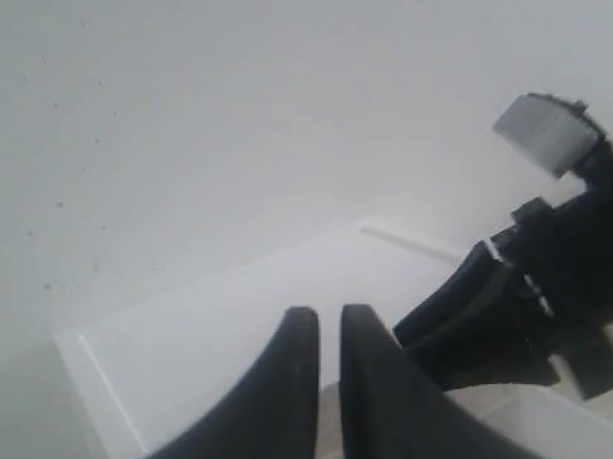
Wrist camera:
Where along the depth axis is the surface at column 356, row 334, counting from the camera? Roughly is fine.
about 101 mm
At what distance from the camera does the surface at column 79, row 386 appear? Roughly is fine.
about 468 mm
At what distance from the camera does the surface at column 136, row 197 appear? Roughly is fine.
about 560 mm
